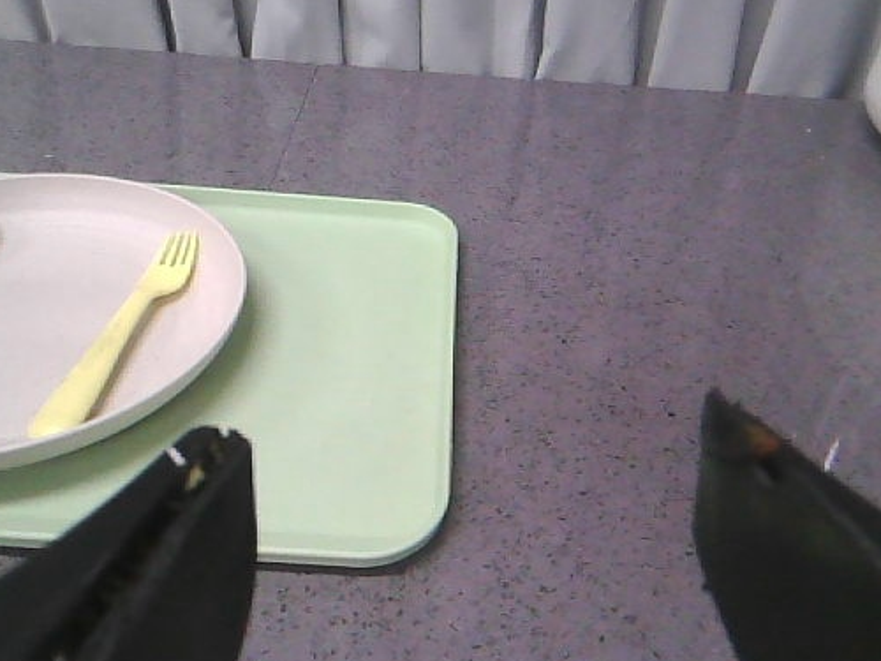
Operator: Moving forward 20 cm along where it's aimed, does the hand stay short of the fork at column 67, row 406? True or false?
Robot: true
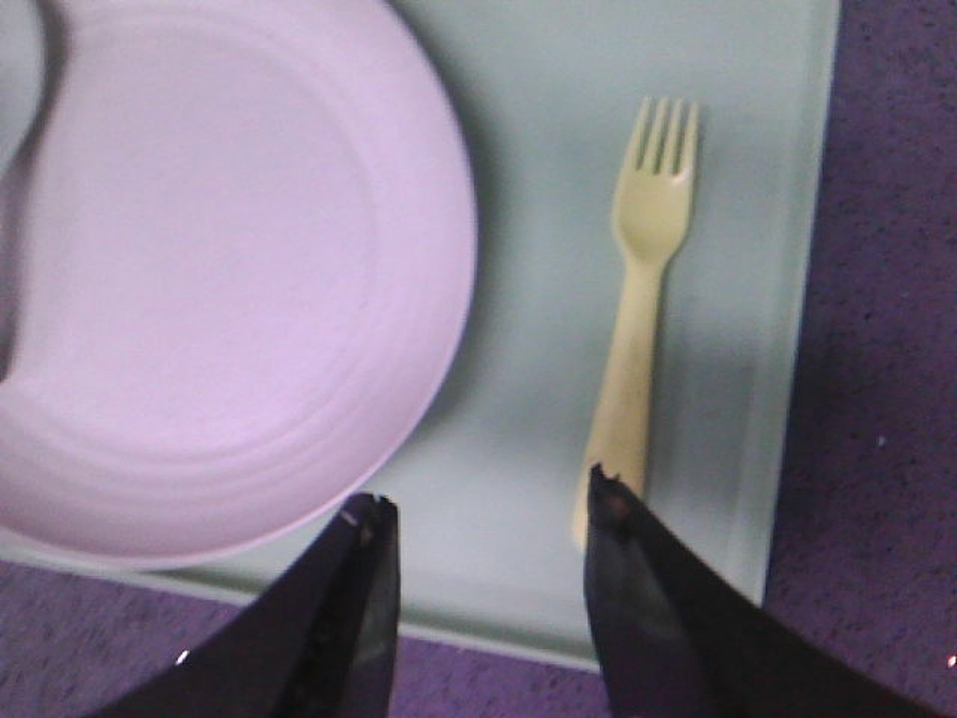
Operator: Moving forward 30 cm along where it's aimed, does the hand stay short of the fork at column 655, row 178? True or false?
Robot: false
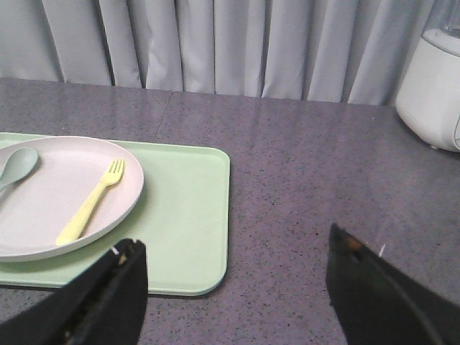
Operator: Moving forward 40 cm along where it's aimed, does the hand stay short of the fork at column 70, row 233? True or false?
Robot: false
